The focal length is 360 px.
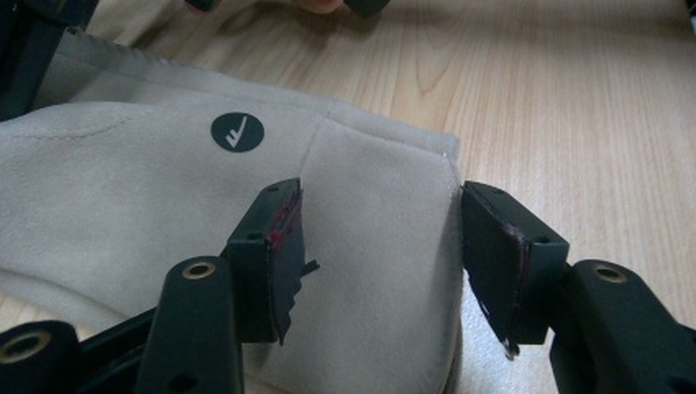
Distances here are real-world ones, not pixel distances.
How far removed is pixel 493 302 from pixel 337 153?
63 mm

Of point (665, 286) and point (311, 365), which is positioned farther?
point (665, 286)

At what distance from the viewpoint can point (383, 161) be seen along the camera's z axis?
0.111 metres

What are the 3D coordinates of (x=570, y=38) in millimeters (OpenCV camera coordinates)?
(110, -79, 175)

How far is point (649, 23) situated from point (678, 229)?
122 mm

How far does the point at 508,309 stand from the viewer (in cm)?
7.2

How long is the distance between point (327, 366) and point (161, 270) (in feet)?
0.168

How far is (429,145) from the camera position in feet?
0.410

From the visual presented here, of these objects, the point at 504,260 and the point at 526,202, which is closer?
the point at 504,260

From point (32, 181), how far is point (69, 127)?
0.018 meters

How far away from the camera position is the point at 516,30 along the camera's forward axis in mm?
177

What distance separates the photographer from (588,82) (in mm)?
159

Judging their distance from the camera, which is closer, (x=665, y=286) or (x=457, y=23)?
(x=665, y=286)

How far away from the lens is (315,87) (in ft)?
0.502

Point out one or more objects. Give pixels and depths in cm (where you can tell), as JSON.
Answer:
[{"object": "round dark badge", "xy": [235, 132]}, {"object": "glove", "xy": [123, 189], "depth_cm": 10.0}]

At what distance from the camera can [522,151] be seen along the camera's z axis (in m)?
0.139

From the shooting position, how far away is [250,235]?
2.66 inches

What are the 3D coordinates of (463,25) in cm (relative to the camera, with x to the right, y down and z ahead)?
(5.8, -8.6, 17.8)
